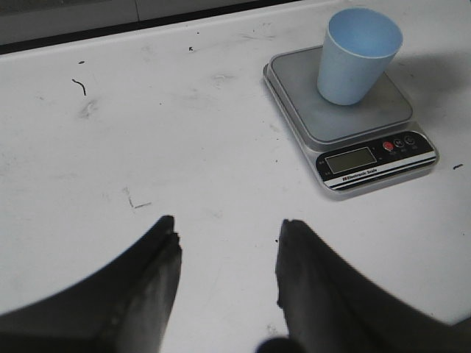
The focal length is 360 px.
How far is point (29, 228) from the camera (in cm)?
35.6
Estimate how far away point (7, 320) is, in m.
0.06
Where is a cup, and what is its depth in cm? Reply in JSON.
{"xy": [363, 40], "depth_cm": 39.5}
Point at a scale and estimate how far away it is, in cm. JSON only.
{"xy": [362, 147], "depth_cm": 40.6}
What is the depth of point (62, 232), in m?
0.35
